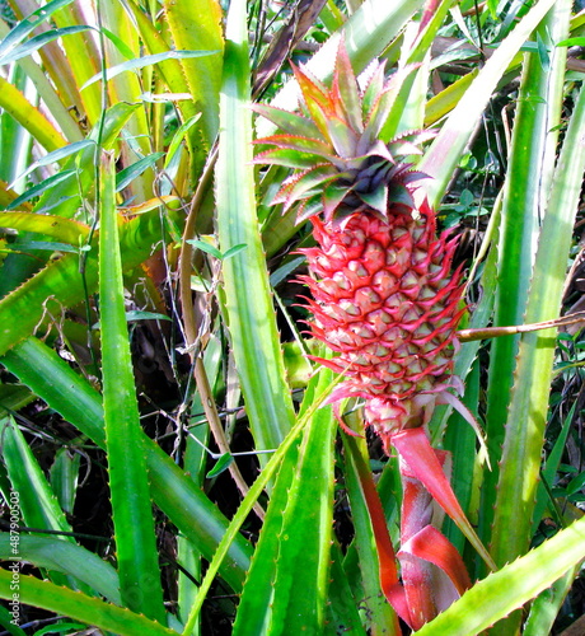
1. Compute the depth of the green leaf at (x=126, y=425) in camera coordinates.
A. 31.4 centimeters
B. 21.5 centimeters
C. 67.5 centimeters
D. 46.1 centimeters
C.
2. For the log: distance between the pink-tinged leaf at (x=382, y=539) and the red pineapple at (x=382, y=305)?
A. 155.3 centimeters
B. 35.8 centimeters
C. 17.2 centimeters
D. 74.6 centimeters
C.
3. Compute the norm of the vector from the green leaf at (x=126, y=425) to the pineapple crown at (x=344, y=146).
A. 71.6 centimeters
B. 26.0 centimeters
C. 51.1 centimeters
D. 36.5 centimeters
B.
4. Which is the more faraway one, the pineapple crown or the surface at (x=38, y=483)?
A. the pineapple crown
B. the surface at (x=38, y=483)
B.
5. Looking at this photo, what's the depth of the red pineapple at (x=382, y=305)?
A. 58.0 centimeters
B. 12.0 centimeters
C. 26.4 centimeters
A.
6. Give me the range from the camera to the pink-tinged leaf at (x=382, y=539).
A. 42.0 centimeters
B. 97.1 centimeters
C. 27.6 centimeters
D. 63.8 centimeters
D.
